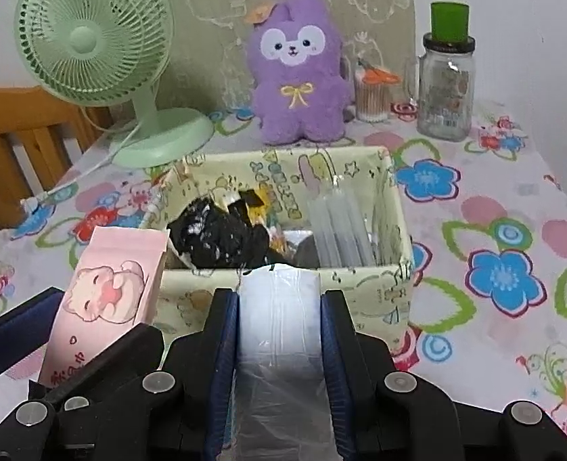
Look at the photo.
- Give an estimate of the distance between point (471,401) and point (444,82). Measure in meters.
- approximately 0.396m
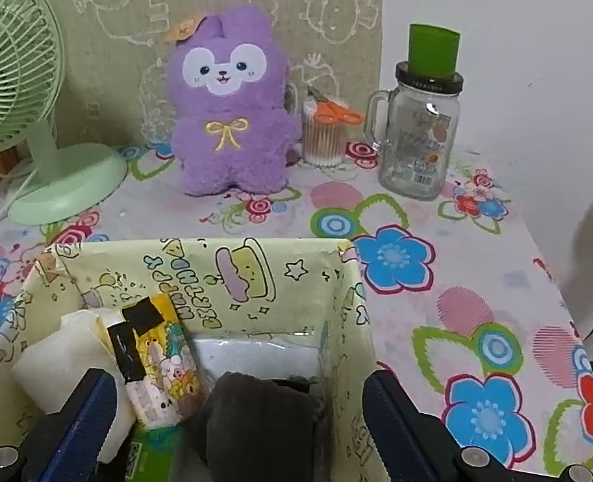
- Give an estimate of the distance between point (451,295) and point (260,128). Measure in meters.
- approximately 0.248m
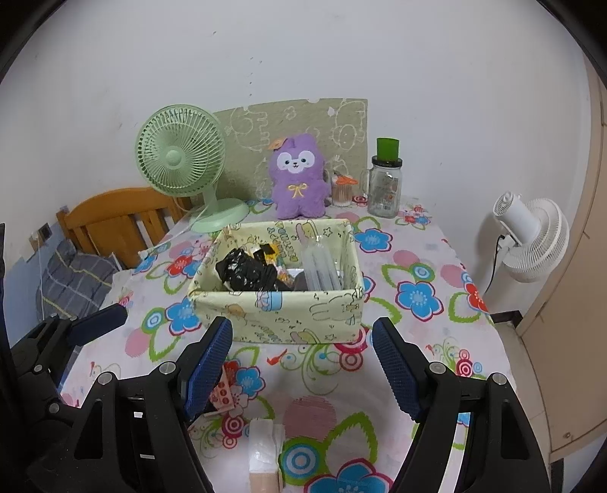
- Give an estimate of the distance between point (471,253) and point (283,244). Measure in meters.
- approximately 0.757m
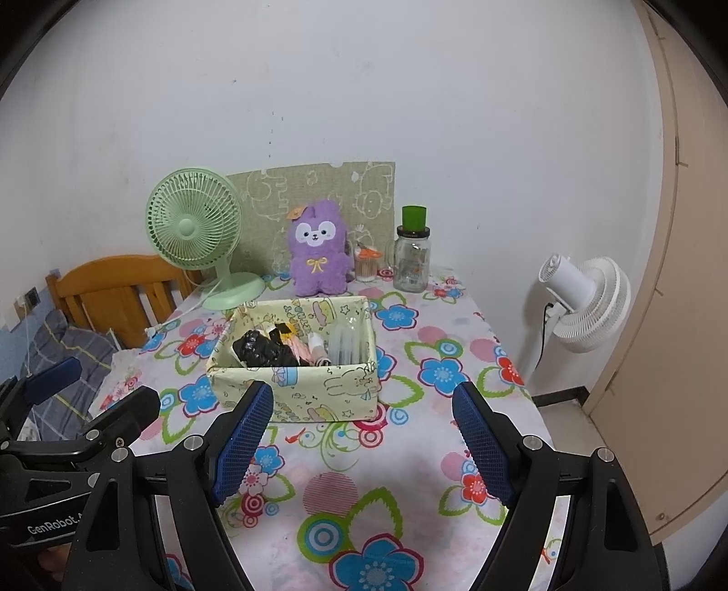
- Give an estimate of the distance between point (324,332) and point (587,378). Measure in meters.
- approximately 1.382m
